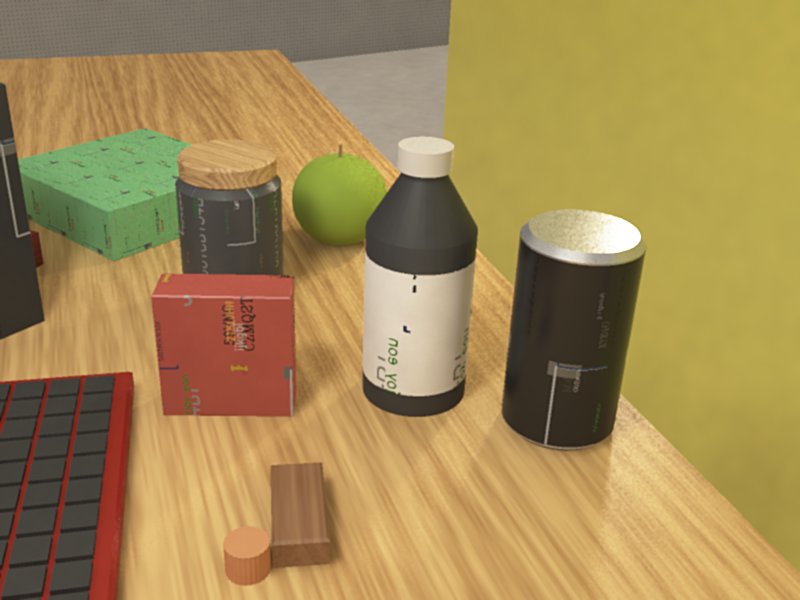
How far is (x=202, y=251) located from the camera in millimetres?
597

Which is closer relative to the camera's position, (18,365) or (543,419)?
(543,419)

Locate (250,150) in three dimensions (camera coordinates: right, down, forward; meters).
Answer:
(-0.101, -0.101, 0.607)

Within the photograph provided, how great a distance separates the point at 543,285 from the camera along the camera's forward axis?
0.462 metres

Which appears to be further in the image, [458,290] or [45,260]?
[45,260]

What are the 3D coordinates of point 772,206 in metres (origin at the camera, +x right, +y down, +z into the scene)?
(0.339, -0.085, 0.819)

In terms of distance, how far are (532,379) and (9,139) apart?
0.347 metres

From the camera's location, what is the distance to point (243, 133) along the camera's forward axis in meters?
1.000

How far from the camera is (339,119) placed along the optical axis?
3.484ft

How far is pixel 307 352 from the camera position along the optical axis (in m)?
0.589

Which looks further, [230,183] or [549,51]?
[549,51]

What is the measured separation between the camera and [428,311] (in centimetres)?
49.6

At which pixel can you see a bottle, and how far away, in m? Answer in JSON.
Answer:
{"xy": [418, 286], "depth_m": 0.489}

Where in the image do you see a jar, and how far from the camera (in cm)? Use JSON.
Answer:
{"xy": [229, 209], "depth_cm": 58.1}

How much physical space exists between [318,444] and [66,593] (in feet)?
0.527

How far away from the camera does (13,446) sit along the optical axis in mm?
463

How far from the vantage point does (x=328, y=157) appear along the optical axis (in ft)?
2.359

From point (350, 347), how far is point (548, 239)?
0.606ft

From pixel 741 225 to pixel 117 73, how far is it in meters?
0.825
